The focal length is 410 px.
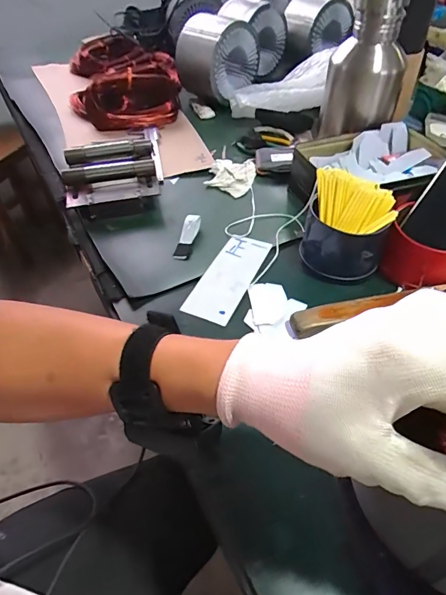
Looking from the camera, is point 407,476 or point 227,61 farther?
point 227,61

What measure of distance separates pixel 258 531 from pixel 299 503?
0.129ft

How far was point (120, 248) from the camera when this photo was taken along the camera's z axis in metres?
0.566

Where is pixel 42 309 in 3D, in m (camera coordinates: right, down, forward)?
(-0.135, 0.009, 0.303)

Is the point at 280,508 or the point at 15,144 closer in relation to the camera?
the point at 280,508

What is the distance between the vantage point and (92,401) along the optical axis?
0.275 m

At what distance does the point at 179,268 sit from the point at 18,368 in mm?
285

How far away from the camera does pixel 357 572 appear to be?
0.291m

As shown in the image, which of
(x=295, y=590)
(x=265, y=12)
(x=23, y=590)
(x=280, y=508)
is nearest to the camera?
(x=295, y=590)

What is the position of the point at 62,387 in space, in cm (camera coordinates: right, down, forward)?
(-10.5, 5.9, 26.7)

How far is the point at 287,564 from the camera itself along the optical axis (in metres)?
0.300

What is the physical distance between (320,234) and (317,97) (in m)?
0.460

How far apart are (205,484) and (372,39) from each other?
0.672 meters

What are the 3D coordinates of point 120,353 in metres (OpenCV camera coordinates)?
(-0.067, 0.036, 0.264)

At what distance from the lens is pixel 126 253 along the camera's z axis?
1.836 ft

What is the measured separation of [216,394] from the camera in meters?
0.233

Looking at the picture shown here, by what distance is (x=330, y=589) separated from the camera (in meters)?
0.288

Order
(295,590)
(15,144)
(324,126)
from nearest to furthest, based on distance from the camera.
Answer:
(295,590), (324,126), (15,144)

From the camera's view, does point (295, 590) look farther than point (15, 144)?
No

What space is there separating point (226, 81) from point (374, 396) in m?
0.830

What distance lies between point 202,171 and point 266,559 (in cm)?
56.6

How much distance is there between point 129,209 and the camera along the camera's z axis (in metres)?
0.599

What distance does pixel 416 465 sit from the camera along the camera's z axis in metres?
0.183
